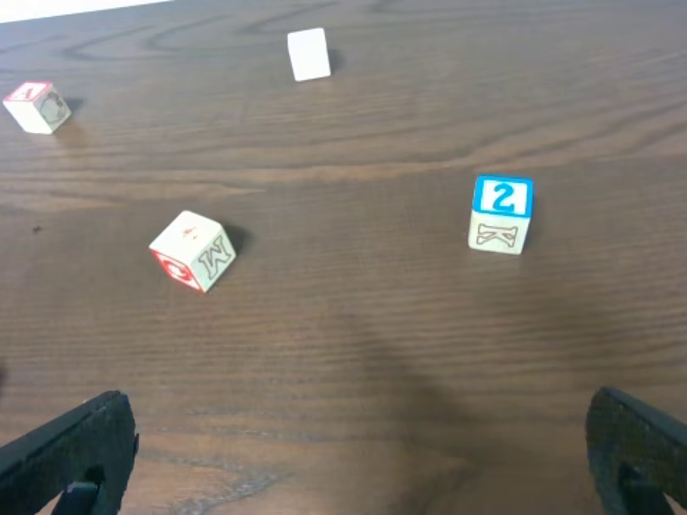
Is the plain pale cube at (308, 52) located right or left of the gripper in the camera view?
left
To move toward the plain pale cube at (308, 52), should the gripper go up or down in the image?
up
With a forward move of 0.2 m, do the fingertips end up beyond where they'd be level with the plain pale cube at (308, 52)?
No
